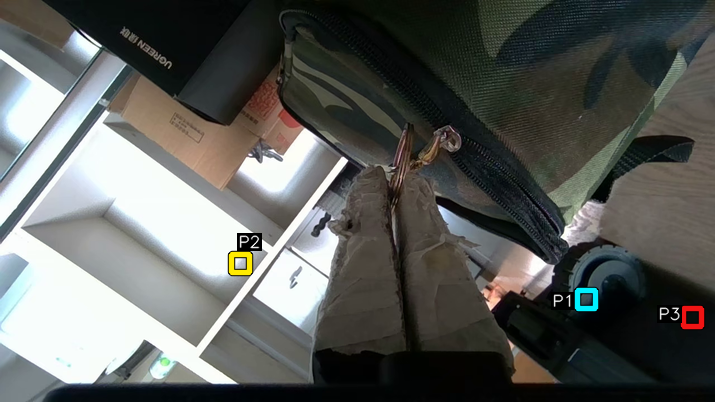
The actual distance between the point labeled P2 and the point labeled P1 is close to 0.864 meters.
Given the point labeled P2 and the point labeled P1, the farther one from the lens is the point labeled P2.
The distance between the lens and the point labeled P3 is 0.521 meters.
